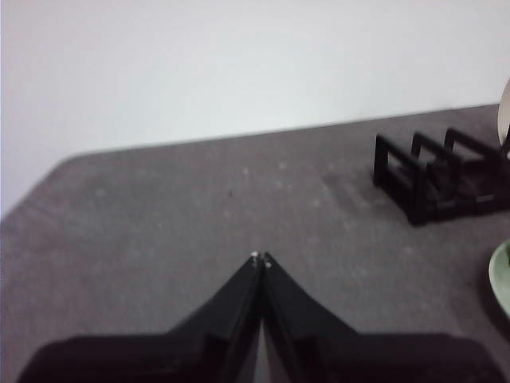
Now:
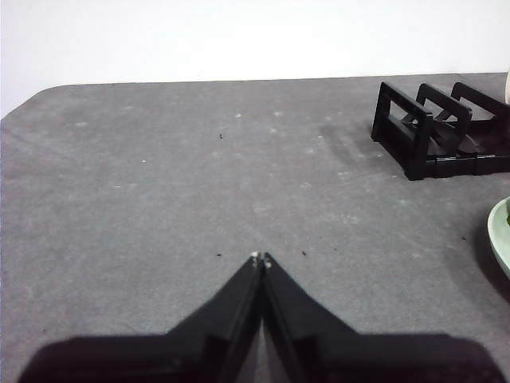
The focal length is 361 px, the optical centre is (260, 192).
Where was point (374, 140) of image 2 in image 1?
[376, 185]
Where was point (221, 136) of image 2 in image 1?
[231, 194]
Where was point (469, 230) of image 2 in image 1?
[473, 275]
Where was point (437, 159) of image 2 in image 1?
[436, 205]
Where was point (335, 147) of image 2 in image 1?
[340, 196]
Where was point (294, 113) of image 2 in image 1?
[298, 165]
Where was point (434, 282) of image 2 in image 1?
hidden
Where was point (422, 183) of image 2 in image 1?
[425, 229]
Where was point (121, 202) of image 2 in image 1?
[142, 270]
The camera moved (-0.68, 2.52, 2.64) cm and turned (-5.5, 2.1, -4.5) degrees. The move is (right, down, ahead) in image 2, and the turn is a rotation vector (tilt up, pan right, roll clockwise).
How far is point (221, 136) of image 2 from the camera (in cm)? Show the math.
Same point in image 1: (231, 194)
Lens distortion: small
Corrected for the turn = (231, 194) rotated by (5.5, -2.1, 4.5) degrees = (219, 156)
Shift in y = 156 − 136 = 20 px
Pixels from centre = 156 − 192 = -36 px
Depth = (focal length × move down − pixels from centre × move ahead) ÷ shift = (361 × 2.52 − (-36) × 2.64) ÷ 20 = (909.72 − (-95.04)) ÷ 20 = 1004.76 ÷ 20 = 50.2 cm
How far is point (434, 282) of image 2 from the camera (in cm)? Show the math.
Same point in image 1: hidden, so can't triangulate
Estimated depth ≈ 27.9 cm
